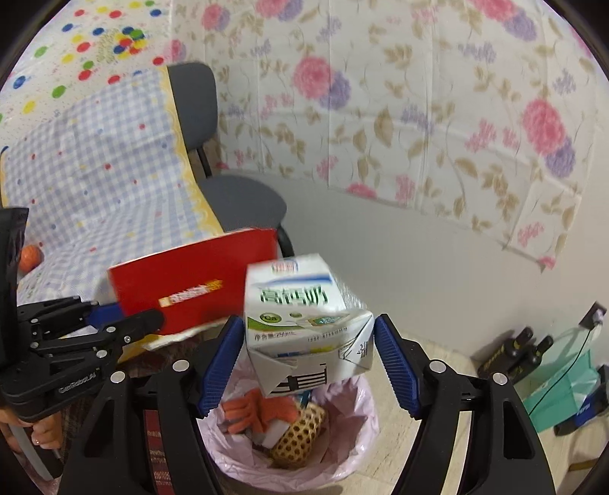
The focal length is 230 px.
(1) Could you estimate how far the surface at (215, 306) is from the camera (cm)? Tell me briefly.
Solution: 18.1 centimetres from the camera.
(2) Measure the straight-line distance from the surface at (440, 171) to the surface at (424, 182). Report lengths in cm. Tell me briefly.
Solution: Looks like 4.3 centimetres.
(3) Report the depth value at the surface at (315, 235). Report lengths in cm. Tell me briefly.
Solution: 67.7 centimetres.
